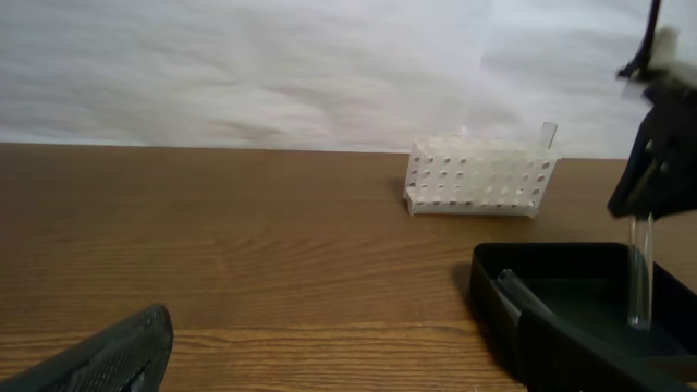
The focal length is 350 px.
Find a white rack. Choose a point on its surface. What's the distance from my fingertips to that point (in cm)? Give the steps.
Where the fingertips would meet: at (341, 327), depth ≈ 9.6 cm
White rack: at (478, 178), depth ≈ 46.2 cm
Ahead = object depth - fingertip depth = 46.2 - 9.6 = 36.6 cm
Right of the fingertips ≈ 18.0 cm
Down from the fingertips ≈ -6.1 cm
Distance = √(ahead² + right² + down²) = √(36.6² + 18.0² + (-6.1)²) = 41.2 cm
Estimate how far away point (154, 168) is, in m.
0.542
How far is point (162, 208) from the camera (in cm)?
44.9
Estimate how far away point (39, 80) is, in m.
0.546
